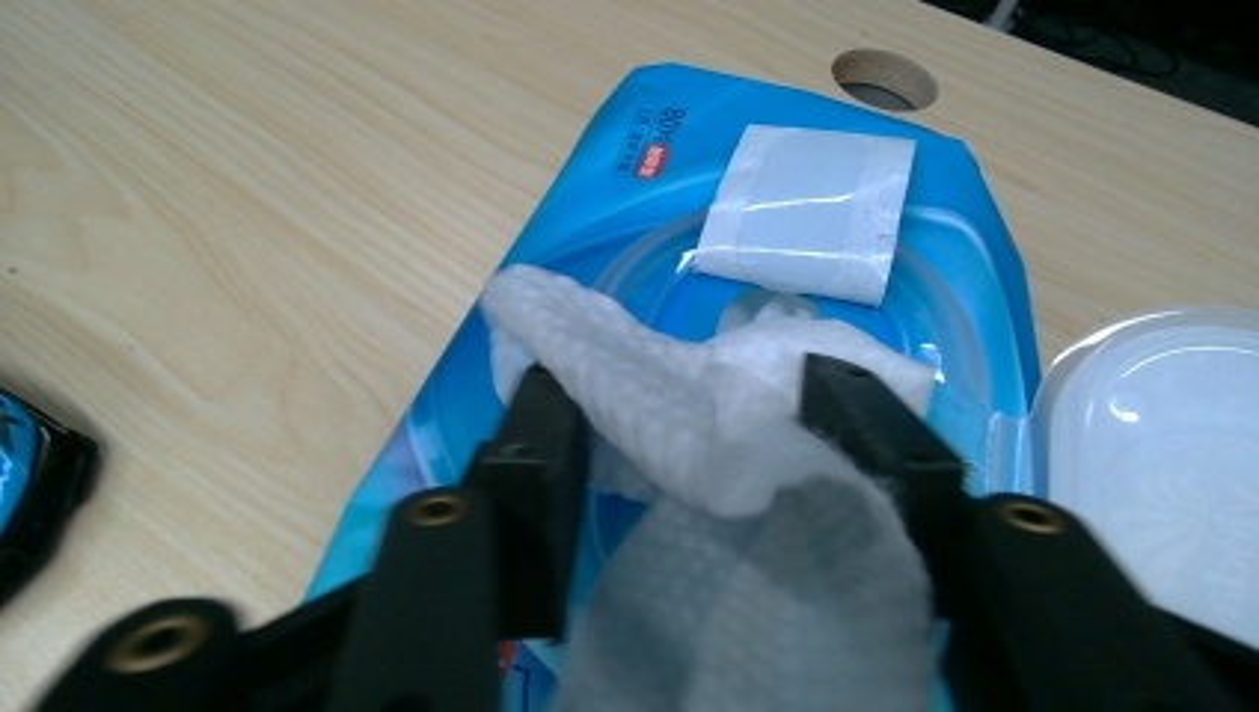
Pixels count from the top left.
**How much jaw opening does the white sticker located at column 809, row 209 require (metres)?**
0.037

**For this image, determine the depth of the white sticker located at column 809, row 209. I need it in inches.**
5.3

